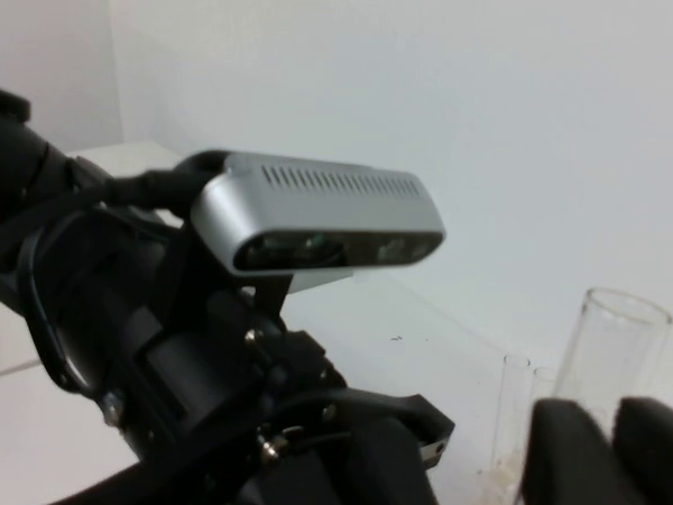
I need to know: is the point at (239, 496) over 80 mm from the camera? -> yes
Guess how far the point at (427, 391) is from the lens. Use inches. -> approximately 23.8 in
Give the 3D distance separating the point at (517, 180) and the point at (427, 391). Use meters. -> approximately 0.201 m
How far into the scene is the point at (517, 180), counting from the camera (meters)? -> approximately 0.592 m
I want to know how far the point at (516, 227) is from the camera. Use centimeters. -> approximately 60.7 cm
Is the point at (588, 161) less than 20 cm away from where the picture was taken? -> no
